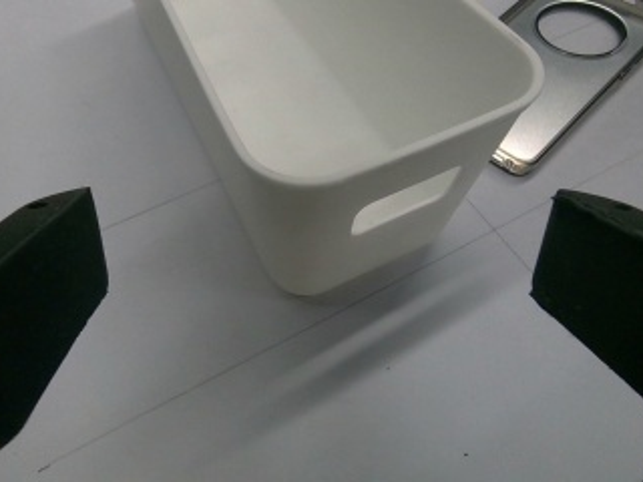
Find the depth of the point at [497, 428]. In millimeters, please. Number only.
173

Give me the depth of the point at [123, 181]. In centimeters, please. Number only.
22.8

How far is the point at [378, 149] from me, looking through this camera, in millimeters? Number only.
239

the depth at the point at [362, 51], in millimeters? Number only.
226

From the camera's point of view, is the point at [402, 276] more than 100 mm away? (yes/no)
yes

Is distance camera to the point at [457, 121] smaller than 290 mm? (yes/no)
yes

